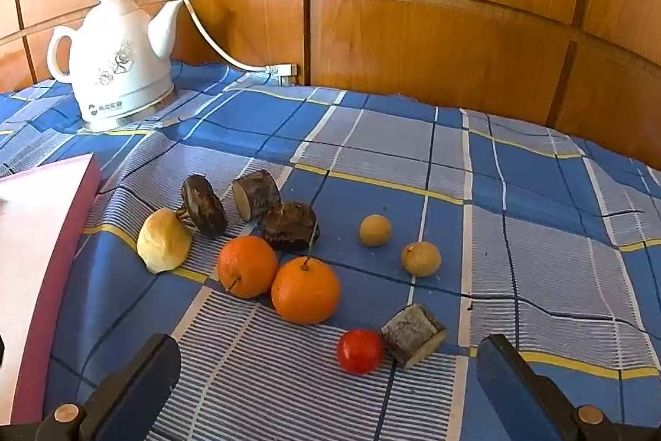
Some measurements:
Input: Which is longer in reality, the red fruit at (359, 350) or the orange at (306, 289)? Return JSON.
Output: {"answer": "orange"}
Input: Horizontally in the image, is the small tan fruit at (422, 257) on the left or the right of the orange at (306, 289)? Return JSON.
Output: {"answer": "right"}
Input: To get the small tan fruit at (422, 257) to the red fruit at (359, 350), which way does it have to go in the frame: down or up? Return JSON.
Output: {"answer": "down"}
